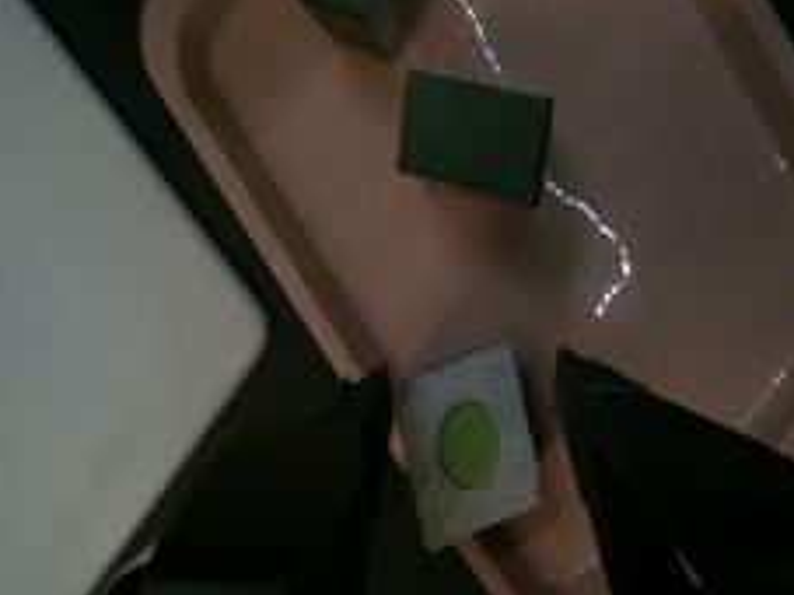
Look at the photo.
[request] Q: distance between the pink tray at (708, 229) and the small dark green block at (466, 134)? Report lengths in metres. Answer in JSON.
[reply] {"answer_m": 0.08}
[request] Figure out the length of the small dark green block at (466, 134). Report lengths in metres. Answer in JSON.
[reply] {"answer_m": 0.03}
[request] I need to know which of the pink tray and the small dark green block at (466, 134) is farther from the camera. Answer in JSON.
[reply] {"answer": "pink tray"}
